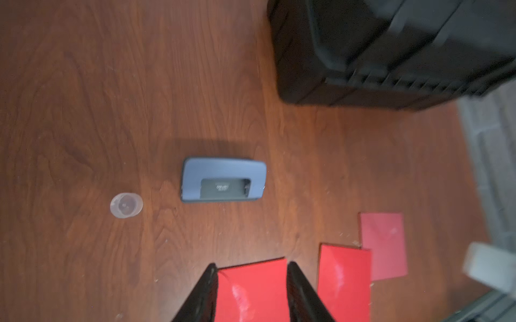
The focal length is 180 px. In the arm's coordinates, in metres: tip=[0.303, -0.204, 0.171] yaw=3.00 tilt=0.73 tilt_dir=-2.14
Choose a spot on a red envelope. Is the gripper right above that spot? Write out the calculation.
Red envelope: pixel (382, 226)
Spot straight below the gripper: (212, 228)
Error right in the image: about 0.324 m
Error up in the image: about -0.012 m
Image right, in the arm's axes = (cos(yaw), sin(yaw)) = (cos(3.00), sin(3.00)) = (-0.990, 0.141)
Image up, in the arm's axes = (-sin(yaw), cos(yaw)) = (-0.141, -0.990)
Move = error right * image right + error up * image up = 0.324 * (-0.990, 0.141) + (-0.012) * (-0.141, -0.990) = (-0.319, 0.058) m
New position = tip + move = (0.303, -0.204) + (-0.319, 0.058) = (-0.016, -0.146) m
Length of the move = sqrt((-0.319)^2 + 0.058^2) = 0.324 m
Lined up (within 0.02 m)? 0.324 >= 0.02, so no
